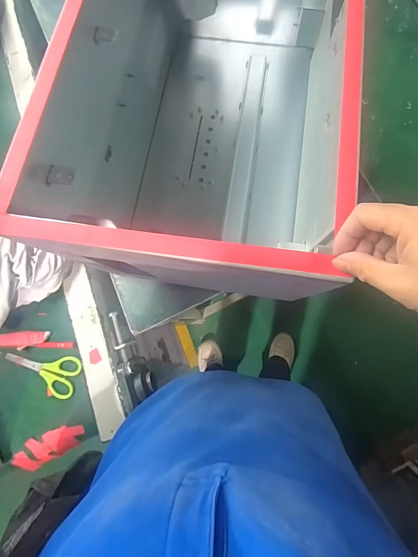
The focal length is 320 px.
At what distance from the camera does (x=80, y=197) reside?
16.54 inches

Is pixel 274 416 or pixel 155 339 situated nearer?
pixel 274 416

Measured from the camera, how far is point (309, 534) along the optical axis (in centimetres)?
21.8

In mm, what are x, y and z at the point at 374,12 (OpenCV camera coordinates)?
(833, -1345, 1336)

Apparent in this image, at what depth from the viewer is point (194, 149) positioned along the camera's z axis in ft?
1.952

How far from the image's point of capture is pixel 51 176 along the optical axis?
342mm

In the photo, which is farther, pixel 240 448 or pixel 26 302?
pixel 26 302

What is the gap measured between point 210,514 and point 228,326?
3.615ft

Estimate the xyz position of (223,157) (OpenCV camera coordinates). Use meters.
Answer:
(0.030, -0.243, 0.594)

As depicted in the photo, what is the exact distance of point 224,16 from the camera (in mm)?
572

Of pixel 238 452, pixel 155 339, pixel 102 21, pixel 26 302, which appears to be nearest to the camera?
pixel 238 452

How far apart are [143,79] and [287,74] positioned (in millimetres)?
298

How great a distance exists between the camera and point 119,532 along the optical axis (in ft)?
0.748

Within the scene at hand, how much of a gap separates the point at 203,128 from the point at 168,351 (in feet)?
1.700

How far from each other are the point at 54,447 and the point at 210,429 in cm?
34.2

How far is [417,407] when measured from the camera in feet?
3.678

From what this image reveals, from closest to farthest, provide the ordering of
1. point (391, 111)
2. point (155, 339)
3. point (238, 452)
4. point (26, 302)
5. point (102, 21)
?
point (238, 452) → point (102, 21) → point (26, 302) → point (155, 339) → point (391, 111)

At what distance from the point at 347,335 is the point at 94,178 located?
1.092 metres

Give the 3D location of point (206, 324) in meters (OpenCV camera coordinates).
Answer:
(-0.001, 0.156, 1.276)

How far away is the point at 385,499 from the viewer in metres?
1.125

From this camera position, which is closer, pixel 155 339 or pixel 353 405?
pixel 155 339

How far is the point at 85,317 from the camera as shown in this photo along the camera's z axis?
0.567 metres

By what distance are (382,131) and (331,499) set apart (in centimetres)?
152.2
